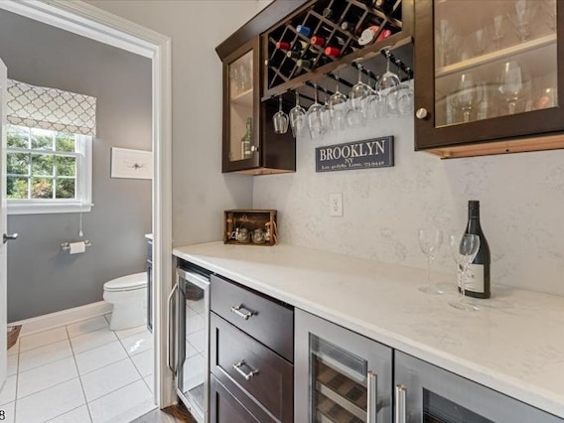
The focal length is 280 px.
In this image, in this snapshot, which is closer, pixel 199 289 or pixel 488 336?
pixel 488 336

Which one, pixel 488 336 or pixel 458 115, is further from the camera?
pixel 458 115

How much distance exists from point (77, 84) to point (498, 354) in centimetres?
356

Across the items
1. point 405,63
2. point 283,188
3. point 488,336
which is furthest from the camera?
point 283,188

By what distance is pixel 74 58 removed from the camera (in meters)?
2.67

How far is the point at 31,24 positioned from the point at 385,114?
3.19 metres

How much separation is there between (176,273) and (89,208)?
181 cm

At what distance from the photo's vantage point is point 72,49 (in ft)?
8.73

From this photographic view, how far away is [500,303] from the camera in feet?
2.84

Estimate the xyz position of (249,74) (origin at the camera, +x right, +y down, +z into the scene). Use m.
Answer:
(-0.20, -0.81, 1.67)

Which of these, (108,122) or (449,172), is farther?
(108,122)

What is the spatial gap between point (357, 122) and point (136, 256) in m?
2.87

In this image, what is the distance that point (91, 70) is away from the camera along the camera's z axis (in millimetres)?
2776

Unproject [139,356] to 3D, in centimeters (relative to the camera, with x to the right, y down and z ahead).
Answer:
(-112, 114, 215)

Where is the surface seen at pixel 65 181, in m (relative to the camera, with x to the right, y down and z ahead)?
(-2.17, -0.30, 2.70)

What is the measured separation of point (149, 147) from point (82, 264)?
1442 millimetres

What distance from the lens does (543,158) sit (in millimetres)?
965

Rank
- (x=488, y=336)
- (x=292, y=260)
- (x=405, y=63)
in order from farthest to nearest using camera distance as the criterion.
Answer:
(x=292, y=260), (x=405, y=63), (x=488, y=336)

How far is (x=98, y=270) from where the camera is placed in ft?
9.39

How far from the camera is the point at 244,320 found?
1.09 meters

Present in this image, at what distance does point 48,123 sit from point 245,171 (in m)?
2.07

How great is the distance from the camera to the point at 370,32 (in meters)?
1.08

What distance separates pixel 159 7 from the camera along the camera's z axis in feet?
5.20
